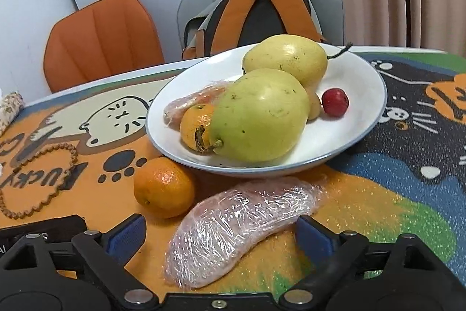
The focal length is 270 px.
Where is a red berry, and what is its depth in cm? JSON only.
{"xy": [335, 101], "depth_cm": 20.5}
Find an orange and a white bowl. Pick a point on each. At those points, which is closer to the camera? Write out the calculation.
Orange: pixel (163, 185), depth ≈ 16.8 cm
White bowl: pixel (325, 137), depth ≈ 20.1 cm
Comparison: 16.8 < 20.1
Closer: orange
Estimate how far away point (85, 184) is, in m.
0.246
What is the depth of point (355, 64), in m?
0.221
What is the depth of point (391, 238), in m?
0.133
